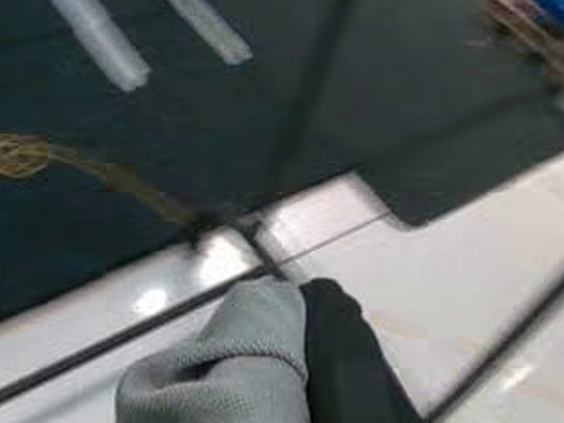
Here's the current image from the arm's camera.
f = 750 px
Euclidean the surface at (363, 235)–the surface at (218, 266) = 239 mm.
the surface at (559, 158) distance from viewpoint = 1360 mm.
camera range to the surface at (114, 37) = 1195 mm.
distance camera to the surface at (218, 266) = 987 mm.
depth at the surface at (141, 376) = 91 mm.
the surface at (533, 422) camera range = 993 mm.
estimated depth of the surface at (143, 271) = 949 mm.
